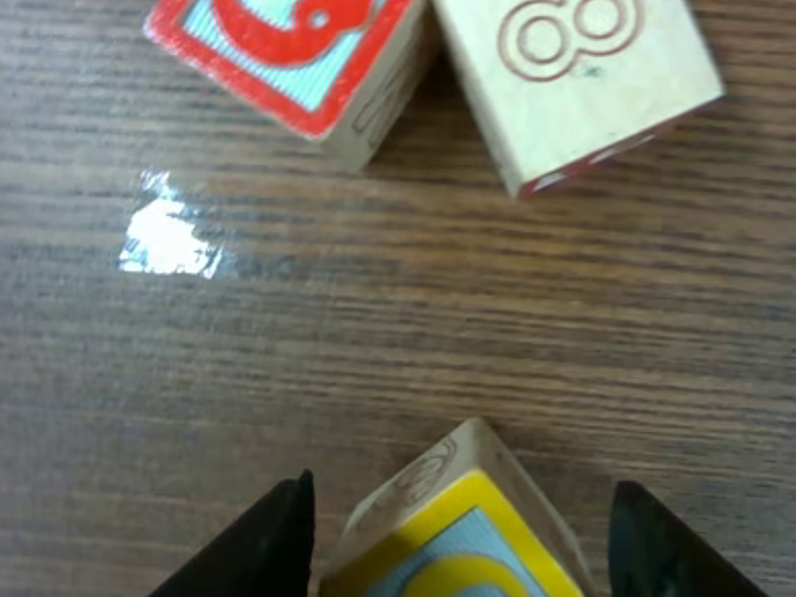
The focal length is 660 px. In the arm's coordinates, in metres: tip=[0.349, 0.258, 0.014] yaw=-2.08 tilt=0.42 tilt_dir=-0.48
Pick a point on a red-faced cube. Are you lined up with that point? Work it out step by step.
Red-faced cube: pixel (292, 15)
Going straight down, the gripper lands at: (458, 511)
Offset right in the image ≈ -0.023 m
Offset up in the image ≈ 0.067 m
Image right, in the arm's axes = (cos(yaw), sin(yaw)) = (cos(-2.08), sin(-2.08)) = (-0.487, -0.873)
Image up, in the arm's axes = (-sin(yaw), cos(yaw)) = (0.873, -0.487)
Move = offset right * image right + offset up * image up = -0.023 * (-0.487, -0.873) + 0.067 * (0.873, -0.487) = (0.070, -0.013) m
Goal = tip + move = (0.349, 0.258) + (0.070, -0.013) = (0.419, 0.245) m
Distance to move = sqrt(0.070^2 + (-0.013)^2) = 0.071 m
Lined up (within 0.02 m)? 0.071 >= 0.02, so no
